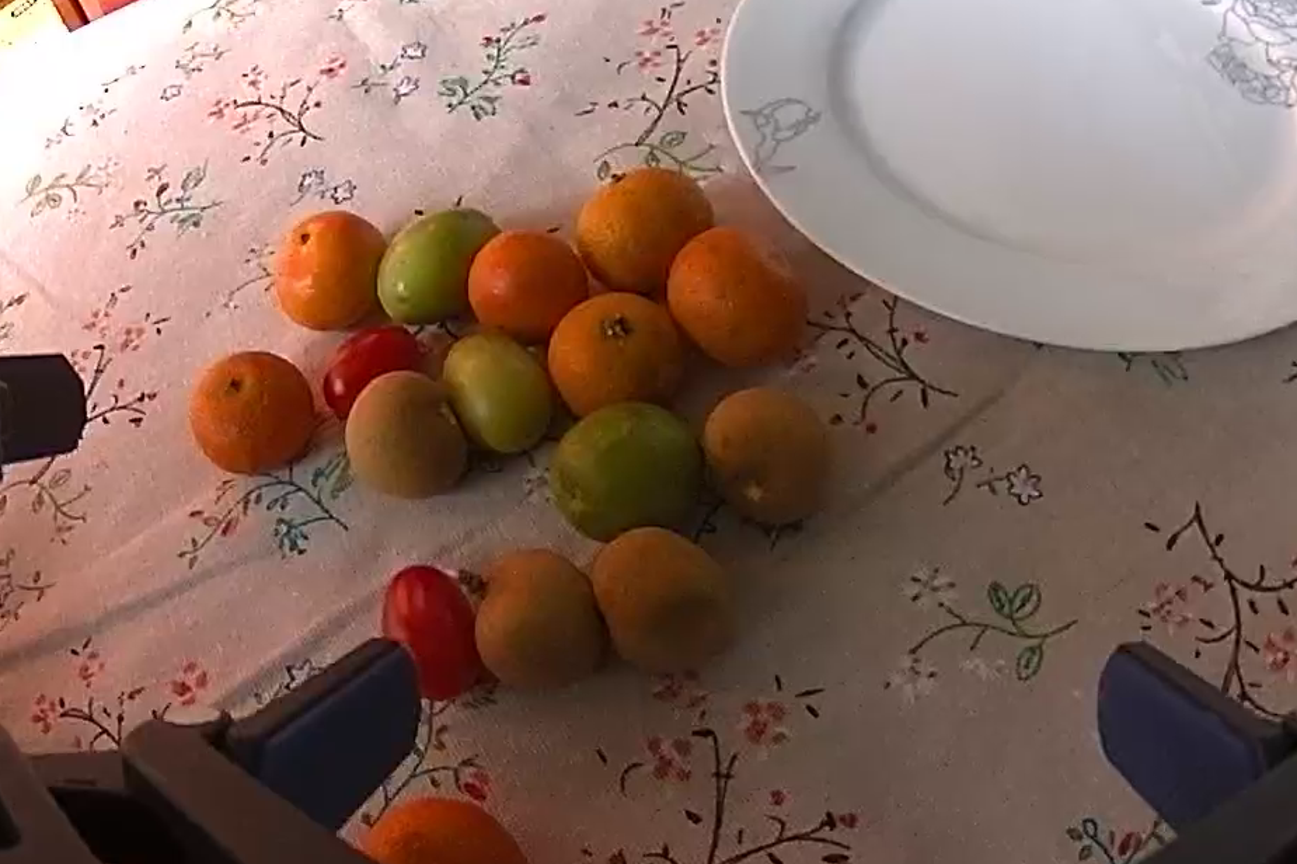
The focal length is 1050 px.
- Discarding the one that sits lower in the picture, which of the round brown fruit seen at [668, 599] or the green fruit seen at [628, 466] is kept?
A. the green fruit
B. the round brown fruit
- A.
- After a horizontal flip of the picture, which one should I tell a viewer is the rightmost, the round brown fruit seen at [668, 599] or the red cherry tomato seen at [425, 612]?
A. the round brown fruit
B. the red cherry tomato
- B.
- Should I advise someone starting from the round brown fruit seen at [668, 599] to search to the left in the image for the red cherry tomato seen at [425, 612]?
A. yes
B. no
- A.
